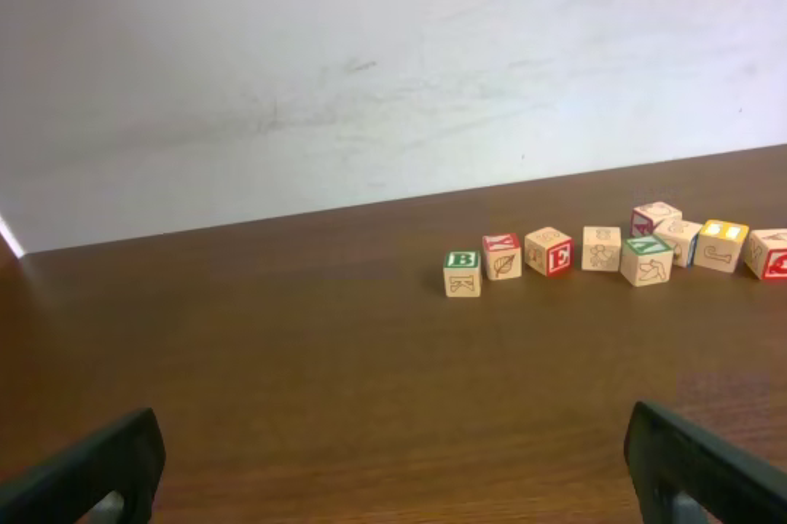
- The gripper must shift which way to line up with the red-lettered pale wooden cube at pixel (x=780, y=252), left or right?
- Right
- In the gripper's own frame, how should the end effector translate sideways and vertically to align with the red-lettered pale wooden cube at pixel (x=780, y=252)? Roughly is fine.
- Right 29 centimetres / down 8 centimetres
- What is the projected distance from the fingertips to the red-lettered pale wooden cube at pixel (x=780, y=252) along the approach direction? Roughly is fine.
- 26 centimetres
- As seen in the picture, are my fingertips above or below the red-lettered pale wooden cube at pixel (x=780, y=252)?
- Below
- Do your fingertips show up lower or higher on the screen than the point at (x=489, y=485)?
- Higher
